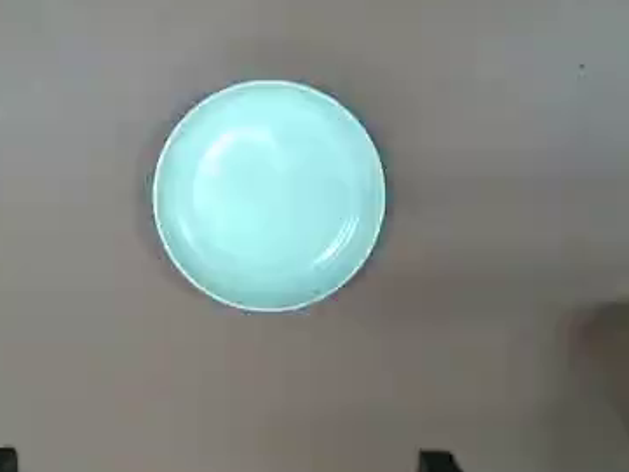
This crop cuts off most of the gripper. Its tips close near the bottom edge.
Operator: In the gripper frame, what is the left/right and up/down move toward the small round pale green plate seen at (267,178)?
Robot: right by 0.4 in, up by 2.0 in
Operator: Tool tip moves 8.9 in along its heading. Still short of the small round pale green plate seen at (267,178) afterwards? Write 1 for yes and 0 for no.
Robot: 1
